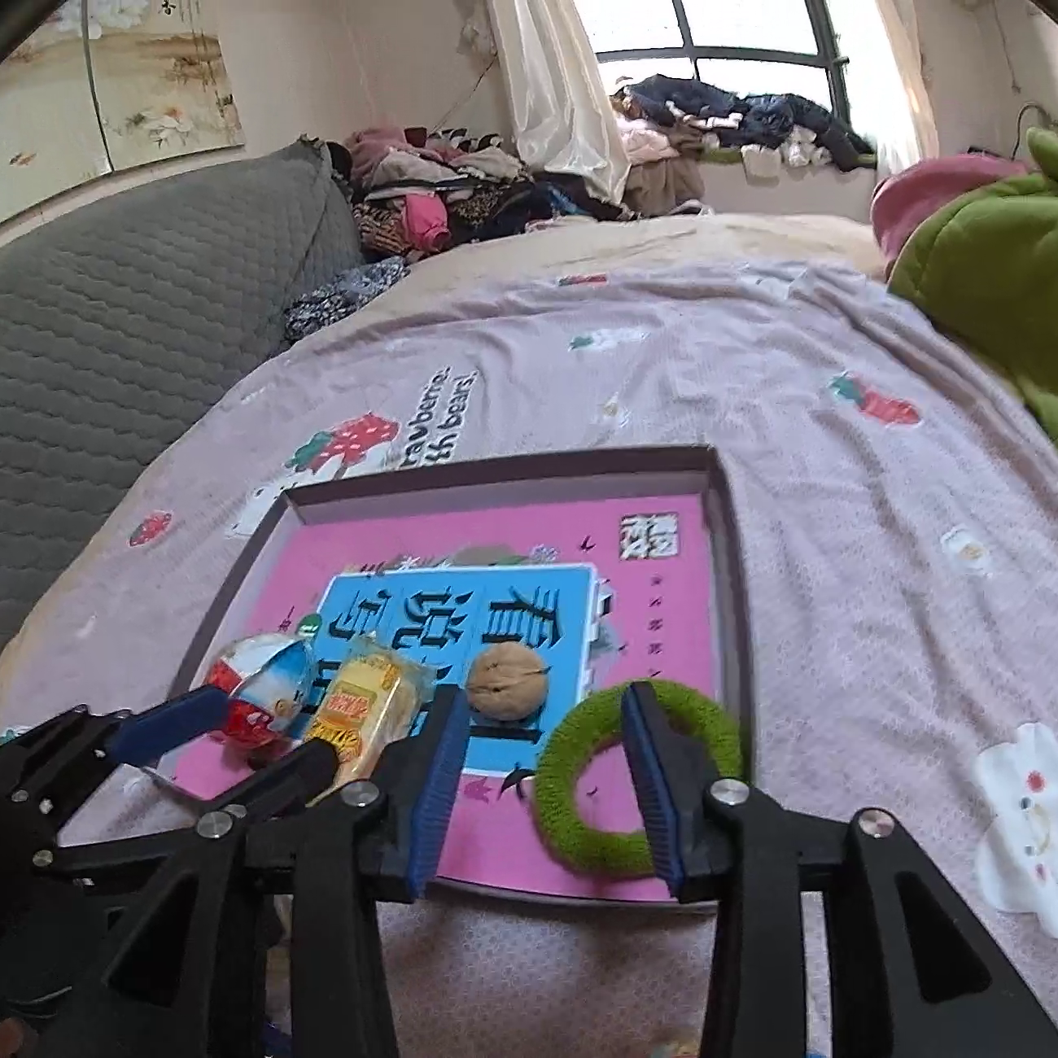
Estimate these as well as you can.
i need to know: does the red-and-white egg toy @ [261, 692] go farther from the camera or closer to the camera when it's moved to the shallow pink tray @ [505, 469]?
farther
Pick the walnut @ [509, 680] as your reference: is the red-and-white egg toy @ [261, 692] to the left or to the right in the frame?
left
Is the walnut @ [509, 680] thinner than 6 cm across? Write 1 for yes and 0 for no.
1
